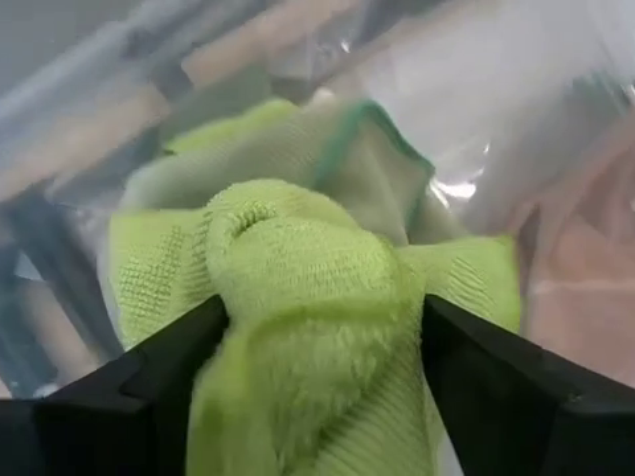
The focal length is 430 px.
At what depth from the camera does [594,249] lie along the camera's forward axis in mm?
258

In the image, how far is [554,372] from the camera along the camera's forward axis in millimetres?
69

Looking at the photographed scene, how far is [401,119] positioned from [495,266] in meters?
0.179

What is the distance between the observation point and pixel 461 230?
289 mm

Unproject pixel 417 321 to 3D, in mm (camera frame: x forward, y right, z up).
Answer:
(104, 24, -20)

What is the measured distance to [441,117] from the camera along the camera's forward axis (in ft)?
0.943

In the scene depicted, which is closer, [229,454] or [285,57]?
[229,454]

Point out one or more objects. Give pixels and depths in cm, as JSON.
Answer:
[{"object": "lime green towel", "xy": [314, 265], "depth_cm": 9.6}]

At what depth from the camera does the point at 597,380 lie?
0.220 feet

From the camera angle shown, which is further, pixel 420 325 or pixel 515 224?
pixel 515 224

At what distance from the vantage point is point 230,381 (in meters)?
0.086

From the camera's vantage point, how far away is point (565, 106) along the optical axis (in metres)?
0.296

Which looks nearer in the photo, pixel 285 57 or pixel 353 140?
pixel 353 140

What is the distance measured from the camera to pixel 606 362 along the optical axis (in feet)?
0.826

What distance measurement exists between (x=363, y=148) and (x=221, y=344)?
116mm

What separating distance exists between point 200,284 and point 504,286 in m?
0.086

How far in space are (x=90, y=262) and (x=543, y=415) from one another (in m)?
0.272

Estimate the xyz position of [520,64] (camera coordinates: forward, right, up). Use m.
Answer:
(0.290, 0.133, 0.114)
